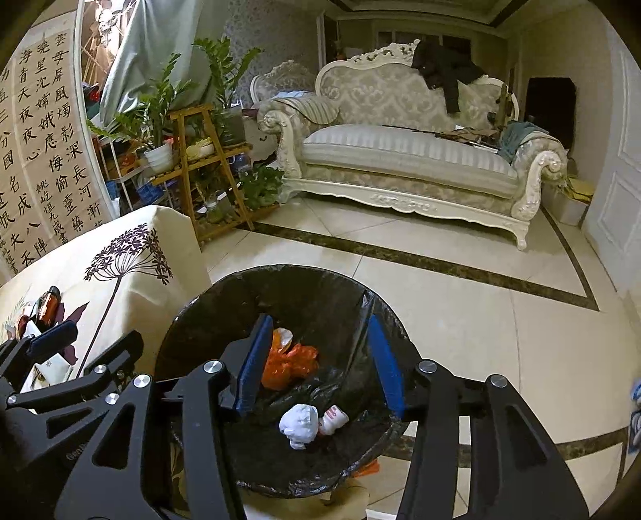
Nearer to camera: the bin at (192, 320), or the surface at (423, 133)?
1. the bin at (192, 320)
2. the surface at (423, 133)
1
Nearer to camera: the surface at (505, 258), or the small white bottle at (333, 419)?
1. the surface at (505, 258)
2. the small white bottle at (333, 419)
2
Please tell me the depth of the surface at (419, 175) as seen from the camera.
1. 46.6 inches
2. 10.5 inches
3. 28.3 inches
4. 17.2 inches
1
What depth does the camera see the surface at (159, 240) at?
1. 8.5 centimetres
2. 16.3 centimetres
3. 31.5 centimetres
3
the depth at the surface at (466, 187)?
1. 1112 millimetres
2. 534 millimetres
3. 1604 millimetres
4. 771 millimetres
1
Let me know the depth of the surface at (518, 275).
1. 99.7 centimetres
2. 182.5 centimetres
1
